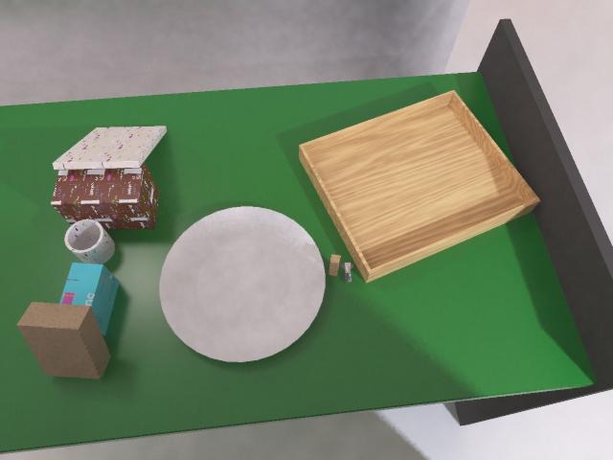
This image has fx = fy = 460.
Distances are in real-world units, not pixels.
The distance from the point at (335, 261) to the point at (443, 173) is 0.282 metres.
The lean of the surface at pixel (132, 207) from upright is 0 deg.
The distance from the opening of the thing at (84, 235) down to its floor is 0.049 metres.
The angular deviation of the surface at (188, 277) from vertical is 73 deg.
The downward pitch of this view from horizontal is 63 deg.
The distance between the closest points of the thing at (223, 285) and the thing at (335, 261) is 0.007 metres.
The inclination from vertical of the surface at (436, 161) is 90 deg.
